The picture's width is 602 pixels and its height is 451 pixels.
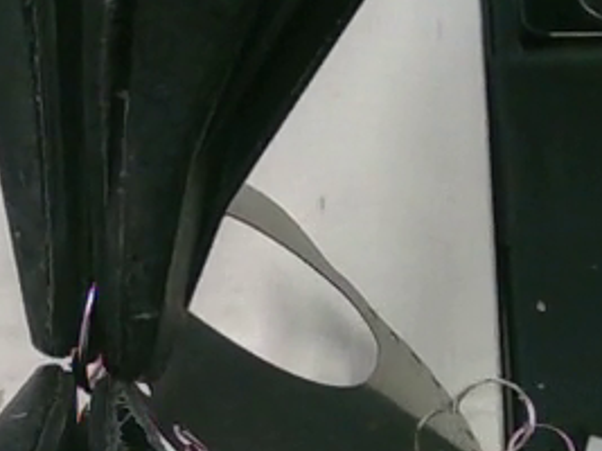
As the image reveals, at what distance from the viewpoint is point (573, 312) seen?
12.61 inches

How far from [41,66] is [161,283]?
32mm

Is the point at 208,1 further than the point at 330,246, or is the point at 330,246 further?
the point at 330,246

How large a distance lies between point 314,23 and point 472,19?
0.28 metres

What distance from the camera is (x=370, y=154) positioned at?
1.201 ft

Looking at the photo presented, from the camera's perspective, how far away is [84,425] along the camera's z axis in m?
0.13

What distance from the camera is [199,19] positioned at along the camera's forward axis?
105 millimetres

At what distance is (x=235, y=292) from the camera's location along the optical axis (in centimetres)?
33.0

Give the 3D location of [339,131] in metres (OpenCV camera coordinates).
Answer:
(0.013, -0.034, 0.374)

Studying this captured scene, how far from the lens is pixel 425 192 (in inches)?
13.94

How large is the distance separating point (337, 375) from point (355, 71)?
0.449 ft

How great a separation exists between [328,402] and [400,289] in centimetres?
4.9

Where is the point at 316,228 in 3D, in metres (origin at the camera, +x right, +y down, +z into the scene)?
(0.004, 0.001, 0.345)

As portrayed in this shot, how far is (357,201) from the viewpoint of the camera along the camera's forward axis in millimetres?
352

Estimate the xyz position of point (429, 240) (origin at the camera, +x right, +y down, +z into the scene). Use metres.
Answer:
(0.041, 0.005, 0.341)

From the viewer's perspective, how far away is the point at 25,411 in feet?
0.38

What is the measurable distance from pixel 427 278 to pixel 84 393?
0.21 m

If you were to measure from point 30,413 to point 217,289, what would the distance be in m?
0.22

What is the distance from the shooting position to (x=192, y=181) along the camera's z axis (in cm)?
11.9
